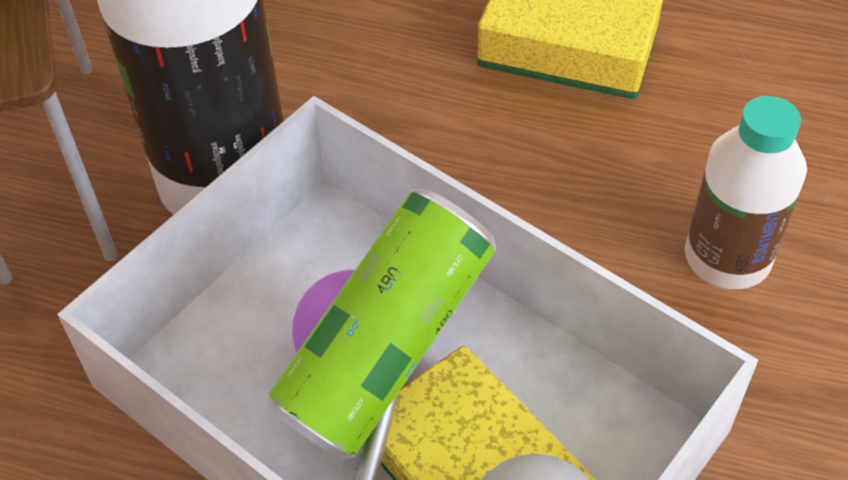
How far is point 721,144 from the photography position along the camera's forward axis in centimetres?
64.5

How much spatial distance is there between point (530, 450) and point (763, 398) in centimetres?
14.6

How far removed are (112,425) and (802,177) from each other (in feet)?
1.33

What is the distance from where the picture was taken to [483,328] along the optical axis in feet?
2.24

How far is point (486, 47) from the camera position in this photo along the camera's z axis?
0.80 m

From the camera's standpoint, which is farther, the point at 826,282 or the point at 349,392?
the point at 826,282

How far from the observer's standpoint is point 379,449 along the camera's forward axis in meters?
0.60

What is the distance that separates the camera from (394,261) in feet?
1.86

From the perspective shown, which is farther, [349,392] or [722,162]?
[722,162]

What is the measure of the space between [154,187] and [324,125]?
0.429 feet

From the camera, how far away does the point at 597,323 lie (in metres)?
0.65

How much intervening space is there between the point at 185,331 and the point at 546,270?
0.21m

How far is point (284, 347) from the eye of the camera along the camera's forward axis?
679 mm

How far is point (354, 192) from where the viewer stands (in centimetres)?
73.9

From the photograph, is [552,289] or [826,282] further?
[826,282]

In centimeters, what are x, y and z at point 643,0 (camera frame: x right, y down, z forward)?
(15.1, -16.4, 80.0)

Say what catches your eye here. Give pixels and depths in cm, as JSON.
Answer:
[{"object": "sponge", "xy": [571, 41], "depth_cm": 77.7}, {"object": "can", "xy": [382, 323], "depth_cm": 56.2}]

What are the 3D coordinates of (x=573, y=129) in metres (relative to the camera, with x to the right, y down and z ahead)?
(0.100, -0.074, 0.782)
